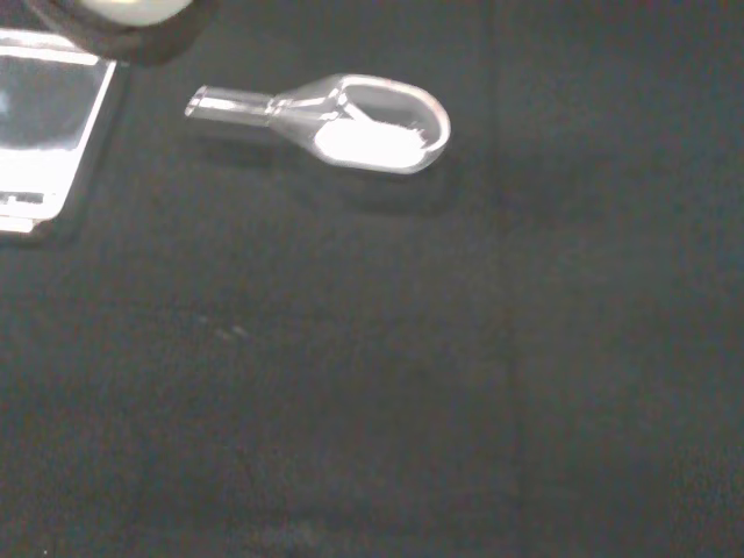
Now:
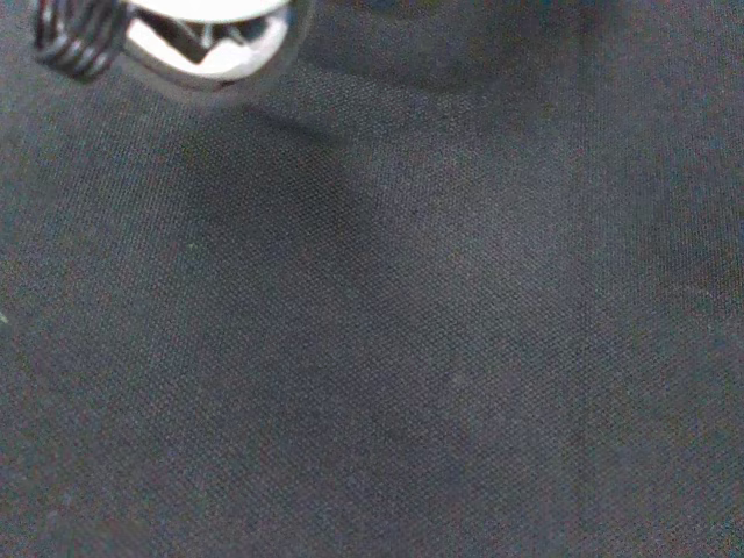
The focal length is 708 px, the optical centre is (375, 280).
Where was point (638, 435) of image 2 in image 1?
[544, 365]
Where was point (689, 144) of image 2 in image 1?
[564, 226]
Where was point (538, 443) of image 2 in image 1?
[496, 371]
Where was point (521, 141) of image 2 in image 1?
[477, 232]
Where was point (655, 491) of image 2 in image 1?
[554, 389]
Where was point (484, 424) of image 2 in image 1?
[469, 365]
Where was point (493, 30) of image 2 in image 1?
[458, 178]
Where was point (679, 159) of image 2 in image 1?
[559, 234]
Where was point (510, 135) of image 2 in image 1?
[471, 229]
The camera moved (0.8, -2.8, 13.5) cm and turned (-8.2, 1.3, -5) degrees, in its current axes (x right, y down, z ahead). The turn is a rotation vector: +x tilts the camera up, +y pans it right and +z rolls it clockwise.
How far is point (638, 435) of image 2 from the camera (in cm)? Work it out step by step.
In image 1: (544, 365)
Lens distortion: small
Corrected for the turn = (544, 365) rotated by (8.2, -1.3, 5) degrees = (522, 277)
Disparity in y = 277 − 435 = -158 px
Pixels from centre = 277 − 280 = -3 px
Depth = (focal length × move down − pixels from centre × move ahead) / disparity = (708 × (-2.8) − (-3) × 13.5) / (-158) = (-1982.4 − (-40.5)) / (-158) = -1941.9 / (-158) = 12.3 cm
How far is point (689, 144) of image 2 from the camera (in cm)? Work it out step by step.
In image 1: (564, 226)
Lens distortion: small
Corrected for the turn = (564, 226) rotated by (8.2, -1.3, 5) degrees = (559, 139)
Disparity in x = 559 − 689 = -130 px
Pixels from centre = 559 − 375 = 184 px
Depth = (focal length × move right − pixels from centre × move ahead) / disparity = (708 × 0.8 − 184 × 13.5) / (-130) = (566.4 − 2484) / (-130) = -1917.6 / (-130) = 14.8 cm
